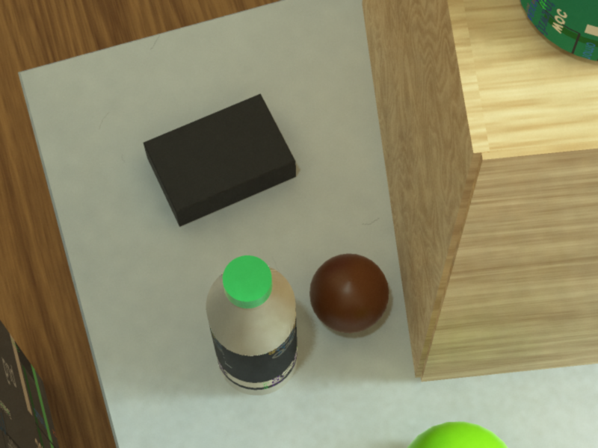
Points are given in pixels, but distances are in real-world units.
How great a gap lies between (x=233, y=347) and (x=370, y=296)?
12.1 centimetres

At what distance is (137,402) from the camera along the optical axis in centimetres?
94.2

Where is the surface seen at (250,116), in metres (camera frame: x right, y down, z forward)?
(-0.037, -0.081, 0.996)

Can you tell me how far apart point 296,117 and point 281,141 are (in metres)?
0.047

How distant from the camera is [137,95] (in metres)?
1.037

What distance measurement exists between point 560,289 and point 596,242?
74 mm

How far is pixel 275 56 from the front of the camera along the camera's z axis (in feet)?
3.442

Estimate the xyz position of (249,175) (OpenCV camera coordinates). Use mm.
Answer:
(-37, -36, 977)

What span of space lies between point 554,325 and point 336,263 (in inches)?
6.38

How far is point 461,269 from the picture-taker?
28.96 inches

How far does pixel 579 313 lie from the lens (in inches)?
32.80

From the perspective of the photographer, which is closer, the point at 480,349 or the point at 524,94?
the point at 524,94

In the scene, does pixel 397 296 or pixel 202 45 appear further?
pixel 202 45

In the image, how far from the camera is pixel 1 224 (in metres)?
1.859

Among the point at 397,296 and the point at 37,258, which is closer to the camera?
the point at 397,296

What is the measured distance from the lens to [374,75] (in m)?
1.020

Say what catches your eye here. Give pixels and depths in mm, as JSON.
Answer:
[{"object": "bottle", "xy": [253, 326], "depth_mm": 824}, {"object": "box", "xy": [220, 160], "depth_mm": 982}]

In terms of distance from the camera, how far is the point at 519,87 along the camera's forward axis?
24.24 inches
